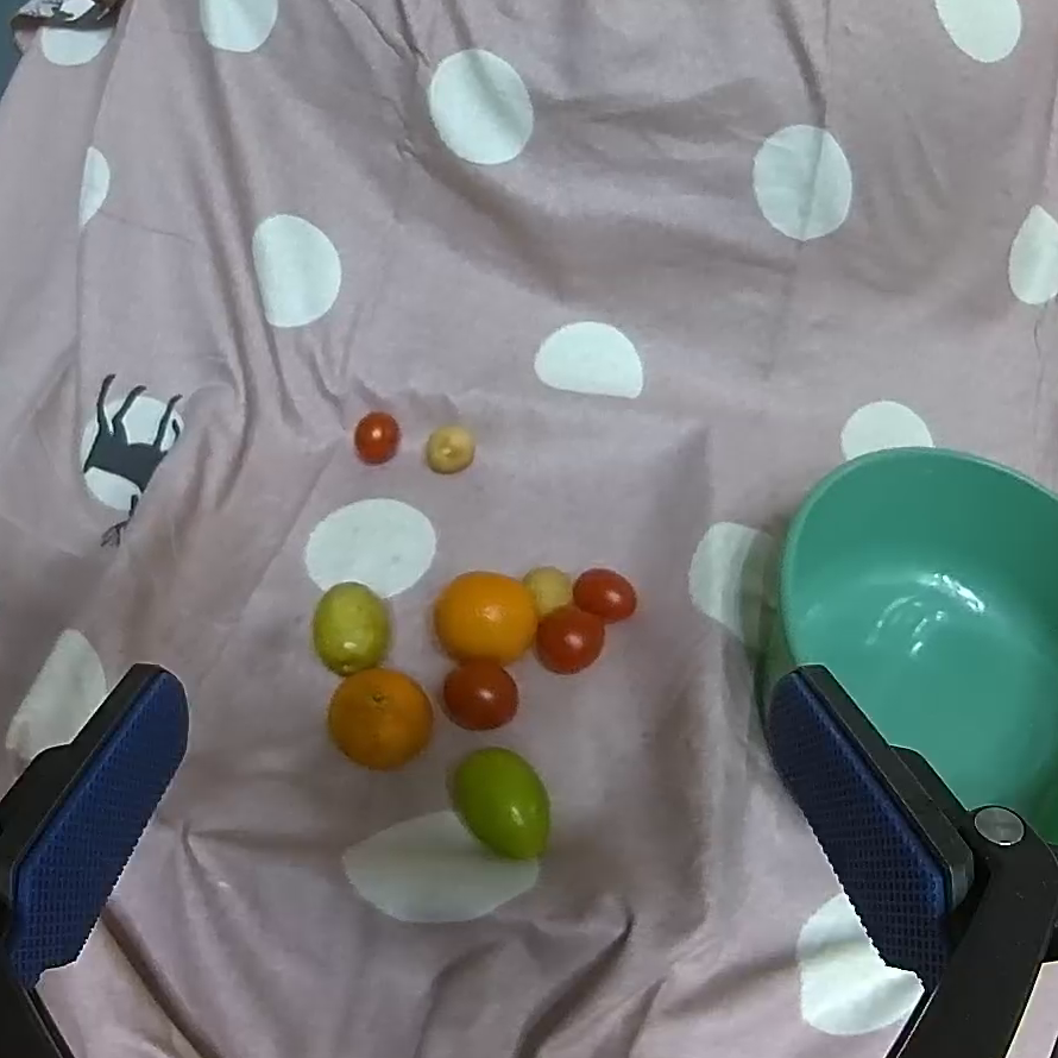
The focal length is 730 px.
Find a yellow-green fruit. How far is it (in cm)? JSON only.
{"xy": [350, 625], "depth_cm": 30.6}
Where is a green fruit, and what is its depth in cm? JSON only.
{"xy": [502, 801], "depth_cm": 24.6}
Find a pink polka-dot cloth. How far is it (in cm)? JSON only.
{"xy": [603, 243], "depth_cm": 42.9}
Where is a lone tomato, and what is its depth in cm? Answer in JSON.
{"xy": [377, 439], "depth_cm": 41.7}
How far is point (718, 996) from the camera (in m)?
0.194
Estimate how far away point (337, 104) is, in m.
0.425
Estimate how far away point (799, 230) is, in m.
0.404
